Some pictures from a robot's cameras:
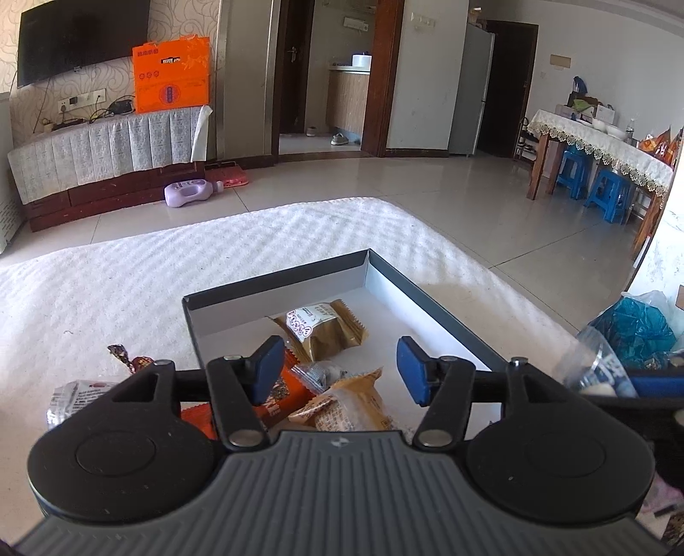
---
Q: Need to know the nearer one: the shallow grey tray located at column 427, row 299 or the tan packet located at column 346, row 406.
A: Looking at the shallow grey tray located at column 427, row 299 and the tan packet located at column 346, row 406, what sits nearer the lens is the tan packet.
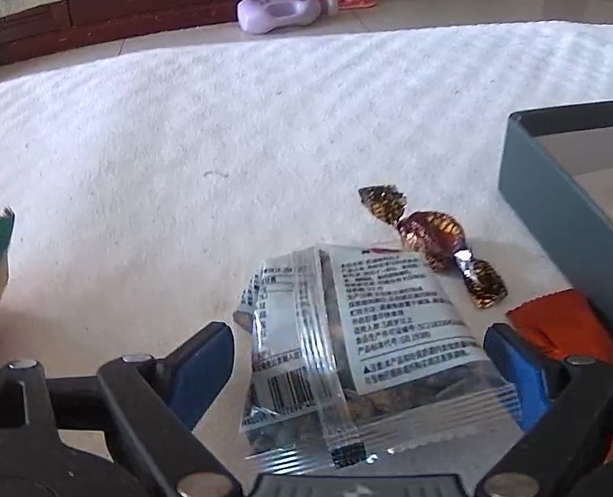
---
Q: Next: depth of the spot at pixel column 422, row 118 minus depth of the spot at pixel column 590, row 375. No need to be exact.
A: Compared with the spot at pixel column 590, row 375, the spot at pixel column 422, row 118 is farther from the lens by 197 mm.
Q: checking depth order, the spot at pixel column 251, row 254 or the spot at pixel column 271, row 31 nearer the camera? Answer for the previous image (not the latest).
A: Weighing the spot at pixel column 251, row 254 against the spot at pixel column 271, row 31 for camera distance, the nearer is the spot at pixel column 251, row 254.
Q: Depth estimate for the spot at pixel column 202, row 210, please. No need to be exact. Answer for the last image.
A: Along the camera's viewing axis, the spot at pixel column 202, row 210 is 239 mm out.
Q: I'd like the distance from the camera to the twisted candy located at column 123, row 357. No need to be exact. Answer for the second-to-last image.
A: The twisted candy located at column 123, row 357 lies at roughly 190 mm from the camera.
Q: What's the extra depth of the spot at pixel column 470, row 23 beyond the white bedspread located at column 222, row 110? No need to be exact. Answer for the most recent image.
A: The extra depth of the spot at pixel column 470, row 23 over the white bedspread located at column 222, row 110 is 1381 mm.
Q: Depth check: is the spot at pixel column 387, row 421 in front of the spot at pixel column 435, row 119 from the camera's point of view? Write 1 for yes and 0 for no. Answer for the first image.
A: 1
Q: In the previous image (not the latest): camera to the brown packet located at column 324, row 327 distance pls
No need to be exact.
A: The range from the camera to the brown packet located at column 324, row 327 is 222 mm.
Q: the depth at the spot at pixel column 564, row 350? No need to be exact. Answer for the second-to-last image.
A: From where the picture was taken, the spot at pixel column 564, row 350 is about 249 mm away.
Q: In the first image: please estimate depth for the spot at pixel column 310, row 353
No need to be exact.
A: From the look of it, the spot at pixel column 310, row 353 is 210 mm from the camera.
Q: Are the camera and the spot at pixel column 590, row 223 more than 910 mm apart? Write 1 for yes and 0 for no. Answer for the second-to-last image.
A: 1
